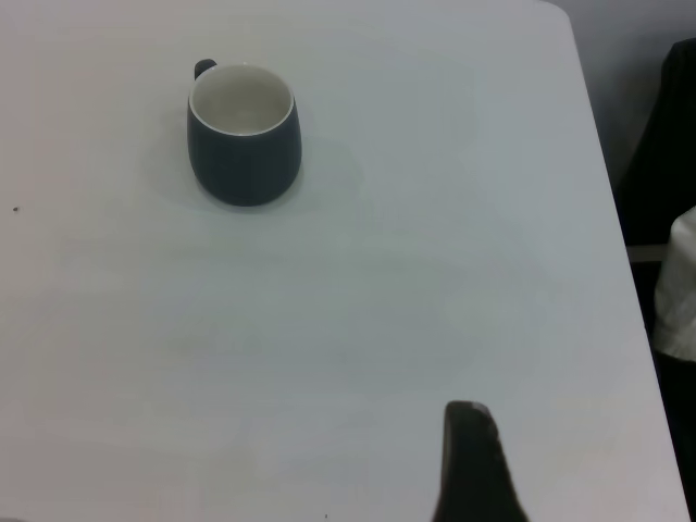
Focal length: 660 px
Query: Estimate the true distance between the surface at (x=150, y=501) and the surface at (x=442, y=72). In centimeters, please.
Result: 46.8
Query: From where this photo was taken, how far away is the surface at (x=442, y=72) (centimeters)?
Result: 65.7
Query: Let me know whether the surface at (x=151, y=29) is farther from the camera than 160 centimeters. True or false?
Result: false
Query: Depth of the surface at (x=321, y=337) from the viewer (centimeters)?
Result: 50.2
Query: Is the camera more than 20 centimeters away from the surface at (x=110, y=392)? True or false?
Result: true
